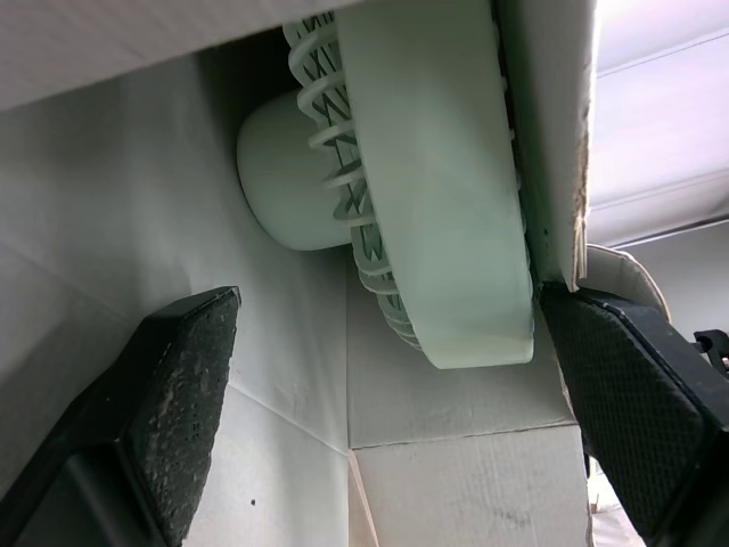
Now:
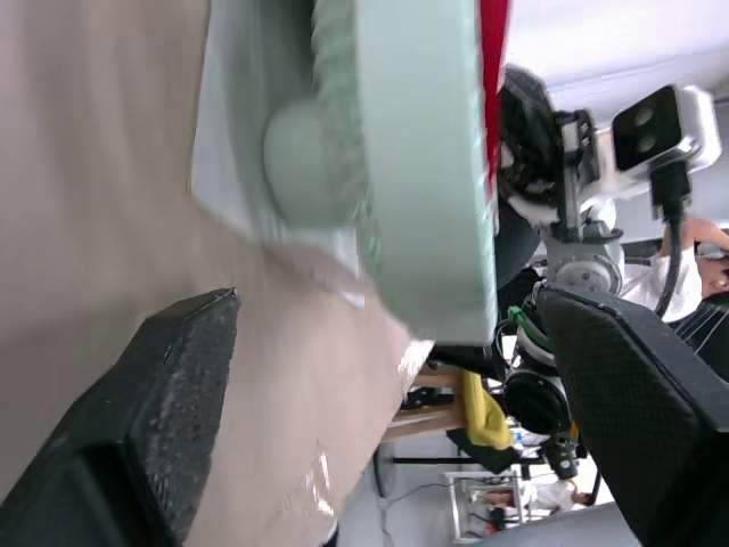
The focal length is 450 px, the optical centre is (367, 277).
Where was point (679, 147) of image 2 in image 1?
out of view
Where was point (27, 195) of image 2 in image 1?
out of view
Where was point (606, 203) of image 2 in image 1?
out of view
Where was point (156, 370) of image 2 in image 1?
on the gripper
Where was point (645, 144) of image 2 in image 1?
out of view
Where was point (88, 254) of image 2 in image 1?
out of view
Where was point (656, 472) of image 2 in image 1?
on the gripper
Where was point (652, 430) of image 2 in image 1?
on the gripper
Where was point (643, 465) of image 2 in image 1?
on the gripper
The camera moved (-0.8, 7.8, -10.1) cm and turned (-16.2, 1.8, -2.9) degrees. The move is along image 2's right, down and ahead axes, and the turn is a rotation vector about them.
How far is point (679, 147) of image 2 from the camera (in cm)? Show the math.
In image 1: out of view, so can't triangulate
Depth by eye ≈ 22.2 cm
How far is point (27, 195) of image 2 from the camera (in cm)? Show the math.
In image 1: out of view, so can't triangulate
Depth by eye ≈ 7.1 cm
